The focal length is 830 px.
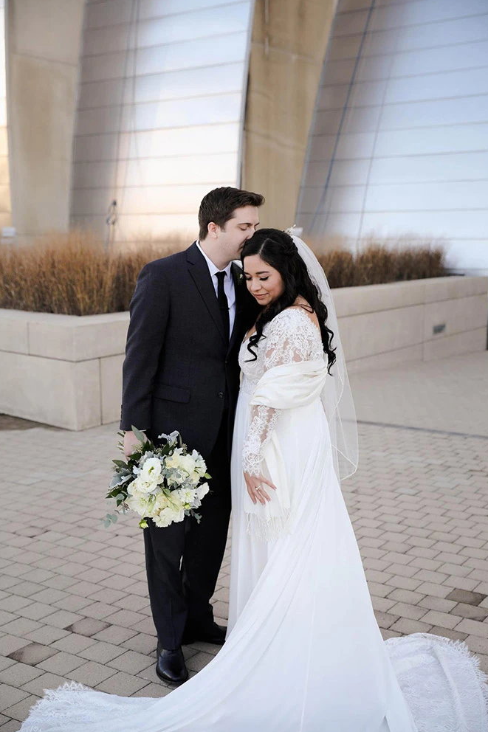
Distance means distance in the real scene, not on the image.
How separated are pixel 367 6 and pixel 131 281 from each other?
1225 centimetres

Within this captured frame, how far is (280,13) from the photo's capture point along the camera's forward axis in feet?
61.2

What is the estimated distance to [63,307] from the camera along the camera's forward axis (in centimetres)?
928

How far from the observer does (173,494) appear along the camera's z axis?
131 inches

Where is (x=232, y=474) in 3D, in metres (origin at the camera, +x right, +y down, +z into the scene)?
(-0.05, 0.48, 3.68)

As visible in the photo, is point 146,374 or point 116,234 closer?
point 146,374

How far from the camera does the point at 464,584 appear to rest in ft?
15.4

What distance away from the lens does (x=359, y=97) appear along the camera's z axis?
733 inches

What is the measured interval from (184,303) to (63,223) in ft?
55.2

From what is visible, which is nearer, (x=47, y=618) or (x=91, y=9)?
(x=47, y=618)

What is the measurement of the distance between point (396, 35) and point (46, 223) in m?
9.00

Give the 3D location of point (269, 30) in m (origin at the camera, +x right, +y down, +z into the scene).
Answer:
(0.56, -7.51, 18.55)

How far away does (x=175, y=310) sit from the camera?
3.65 meters

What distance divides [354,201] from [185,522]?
50.1ft

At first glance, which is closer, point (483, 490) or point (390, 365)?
point (483, 490)

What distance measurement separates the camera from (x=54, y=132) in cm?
1935

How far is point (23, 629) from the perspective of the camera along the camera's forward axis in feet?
13.6

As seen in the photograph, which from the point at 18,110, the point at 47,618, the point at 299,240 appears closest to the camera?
the point at 299,240

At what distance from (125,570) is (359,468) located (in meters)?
2.80

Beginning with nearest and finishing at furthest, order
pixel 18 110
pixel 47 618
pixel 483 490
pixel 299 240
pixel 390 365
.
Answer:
pixel 299 240 → pixel 47 618 → pixel 483 490 → pixel 390 365 → pixel 18 110

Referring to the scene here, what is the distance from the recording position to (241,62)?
17.4 meters

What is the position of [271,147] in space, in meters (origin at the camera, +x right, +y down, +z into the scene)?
(0.62, -4.95, 18.71)

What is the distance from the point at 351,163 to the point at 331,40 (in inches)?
124
